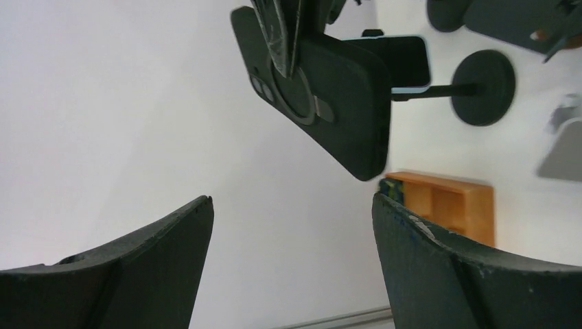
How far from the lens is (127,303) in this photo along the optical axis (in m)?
0.073

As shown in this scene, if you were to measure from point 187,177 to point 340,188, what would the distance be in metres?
0.367

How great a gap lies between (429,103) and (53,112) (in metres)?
0.770

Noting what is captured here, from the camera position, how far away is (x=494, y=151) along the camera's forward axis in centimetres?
43.6

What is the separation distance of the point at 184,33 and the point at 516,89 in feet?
2.120

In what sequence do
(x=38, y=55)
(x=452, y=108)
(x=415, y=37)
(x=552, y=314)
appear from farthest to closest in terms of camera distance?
(x=38, y=55) → (x=452, y=108) → (x=415, y=37) → (x=552, y=314)

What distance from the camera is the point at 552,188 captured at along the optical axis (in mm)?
358

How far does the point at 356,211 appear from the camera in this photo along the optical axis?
755 mm

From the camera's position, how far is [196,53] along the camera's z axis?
2.219 feet

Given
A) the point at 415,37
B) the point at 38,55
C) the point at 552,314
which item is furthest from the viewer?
the point at 38,55

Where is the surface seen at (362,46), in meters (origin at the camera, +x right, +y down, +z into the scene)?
(0.084, -0.149, 0.369)

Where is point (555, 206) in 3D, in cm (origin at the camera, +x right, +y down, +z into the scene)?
(31.7, 5.0, 35.8)

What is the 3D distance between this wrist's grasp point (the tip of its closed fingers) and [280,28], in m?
0.088

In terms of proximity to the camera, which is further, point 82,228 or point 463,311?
point 82,228

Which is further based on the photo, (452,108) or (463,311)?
(452,108)

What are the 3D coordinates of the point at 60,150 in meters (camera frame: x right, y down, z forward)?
(-0.500, -0.032, 0.622)

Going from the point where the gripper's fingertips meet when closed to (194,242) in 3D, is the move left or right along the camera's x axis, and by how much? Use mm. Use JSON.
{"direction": "left", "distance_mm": 39}

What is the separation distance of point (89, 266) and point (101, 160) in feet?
2.251

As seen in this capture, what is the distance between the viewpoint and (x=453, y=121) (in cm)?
51.5

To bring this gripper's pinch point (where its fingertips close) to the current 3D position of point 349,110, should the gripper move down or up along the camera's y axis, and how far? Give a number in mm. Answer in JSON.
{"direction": "up", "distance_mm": 46}

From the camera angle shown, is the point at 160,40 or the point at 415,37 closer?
the point at 415,37

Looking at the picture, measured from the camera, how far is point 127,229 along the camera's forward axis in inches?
25.61

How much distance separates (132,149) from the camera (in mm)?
651

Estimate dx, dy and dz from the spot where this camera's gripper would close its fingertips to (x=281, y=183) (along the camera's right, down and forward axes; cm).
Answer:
(-3.4, 2.5, 56.8)

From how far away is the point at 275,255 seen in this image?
716mm

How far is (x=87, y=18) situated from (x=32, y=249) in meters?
0.504
